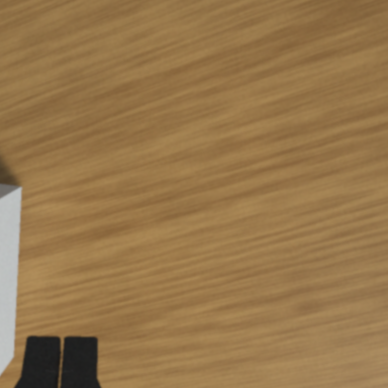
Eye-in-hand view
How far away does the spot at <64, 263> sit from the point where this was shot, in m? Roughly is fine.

About 0.20 meters from the camera.

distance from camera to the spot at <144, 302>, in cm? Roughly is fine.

Maybe 20 centimeters.

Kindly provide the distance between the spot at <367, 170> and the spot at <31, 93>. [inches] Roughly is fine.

They're about 5 inches apart.

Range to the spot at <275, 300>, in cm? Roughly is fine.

Looks like 20 centimeters.

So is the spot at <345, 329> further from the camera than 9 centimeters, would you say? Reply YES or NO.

YES

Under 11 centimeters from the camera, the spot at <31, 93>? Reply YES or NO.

NO

